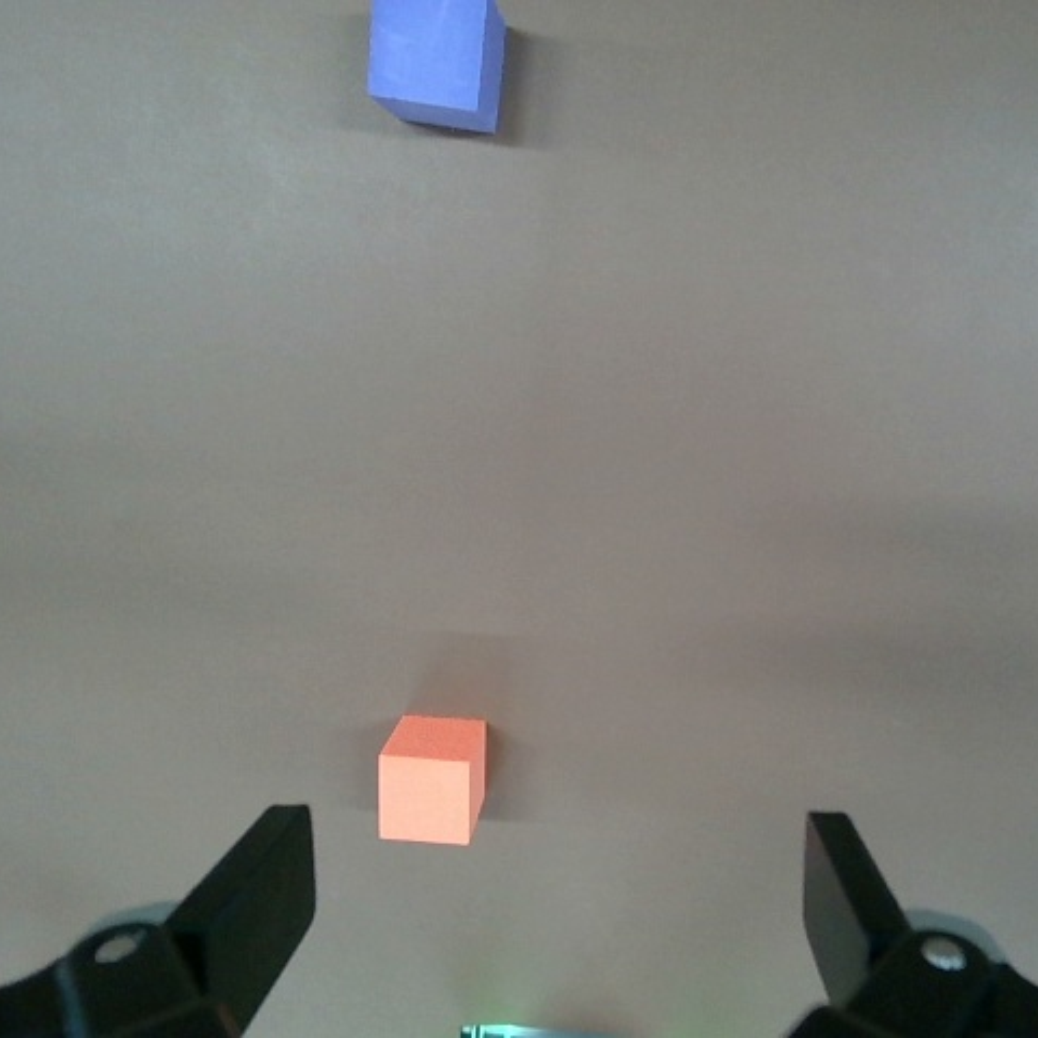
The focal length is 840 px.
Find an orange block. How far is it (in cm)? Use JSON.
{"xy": [433, 779], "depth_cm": 54.8}
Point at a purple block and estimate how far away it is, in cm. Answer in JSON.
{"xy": [437, 59], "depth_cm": 43.7}
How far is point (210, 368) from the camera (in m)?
0.539
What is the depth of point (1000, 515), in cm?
55.6
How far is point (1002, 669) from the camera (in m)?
0.583
